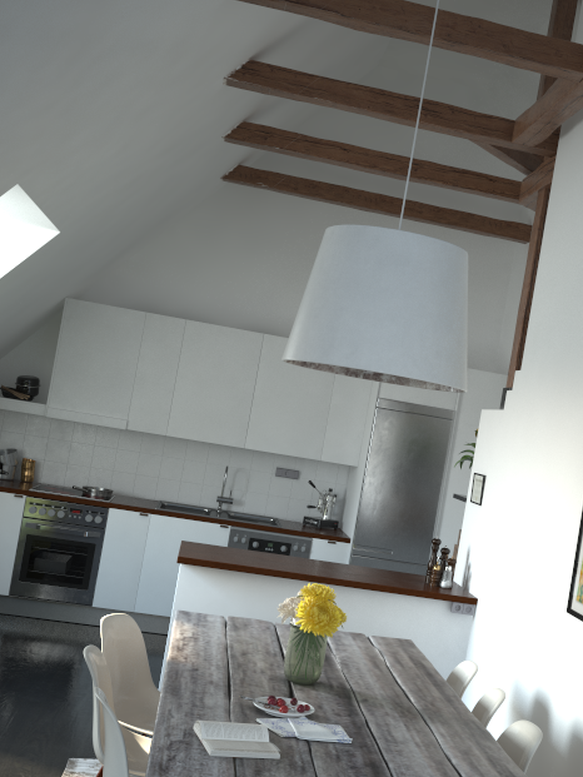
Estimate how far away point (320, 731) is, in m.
3.484
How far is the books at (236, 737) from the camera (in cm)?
323.6
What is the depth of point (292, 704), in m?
3.661
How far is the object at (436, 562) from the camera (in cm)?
661.1
